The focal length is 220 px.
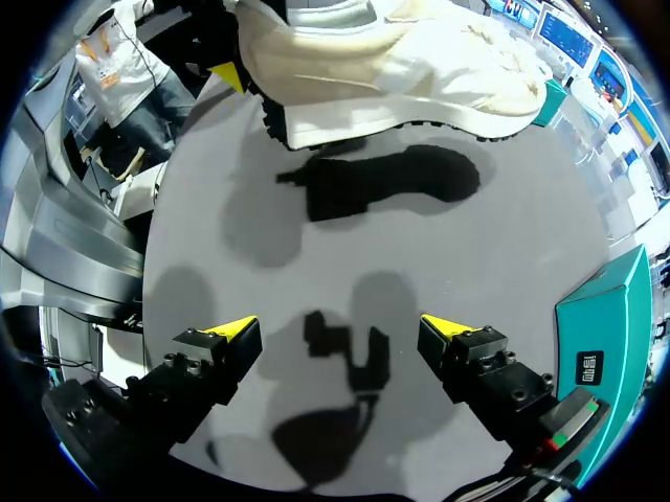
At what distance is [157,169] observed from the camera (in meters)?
0.591

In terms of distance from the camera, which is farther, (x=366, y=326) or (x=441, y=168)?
(x=441, y=168)

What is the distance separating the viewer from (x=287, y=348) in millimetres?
211

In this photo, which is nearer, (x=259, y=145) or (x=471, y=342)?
(x=471, y=342)

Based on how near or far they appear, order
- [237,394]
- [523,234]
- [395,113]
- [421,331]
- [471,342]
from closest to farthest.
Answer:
[471,342]
[421,331]
[395,113]
[237,394]
[523,234]

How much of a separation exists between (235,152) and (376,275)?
284 mm

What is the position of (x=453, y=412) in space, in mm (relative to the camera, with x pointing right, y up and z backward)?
(133, -200, -174)

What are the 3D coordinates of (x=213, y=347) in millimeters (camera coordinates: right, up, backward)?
(-44, -37, -61)

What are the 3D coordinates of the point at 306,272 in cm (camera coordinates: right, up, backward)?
(-3.7, -3.5, -24.0)

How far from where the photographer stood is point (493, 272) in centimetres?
23.2

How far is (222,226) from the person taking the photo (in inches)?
10.35

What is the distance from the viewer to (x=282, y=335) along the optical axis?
0.709ft

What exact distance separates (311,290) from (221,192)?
0.191 m

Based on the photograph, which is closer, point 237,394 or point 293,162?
point 237,394

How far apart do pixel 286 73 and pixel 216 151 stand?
0.919 feet

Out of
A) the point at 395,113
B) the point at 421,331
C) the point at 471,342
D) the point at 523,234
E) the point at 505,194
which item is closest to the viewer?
the point at 471,342

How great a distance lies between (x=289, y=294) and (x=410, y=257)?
14.1cm

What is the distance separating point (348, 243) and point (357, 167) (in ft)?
0.356

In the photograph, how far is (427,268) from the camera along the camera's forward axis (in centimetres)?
23.8

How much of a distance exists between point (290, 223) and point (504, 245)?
28.5cm

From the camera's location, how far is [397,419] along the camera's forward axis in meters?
0.178

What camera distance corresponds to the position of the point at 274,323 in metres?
0.221

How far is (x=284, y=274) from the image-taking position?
9.44 inches
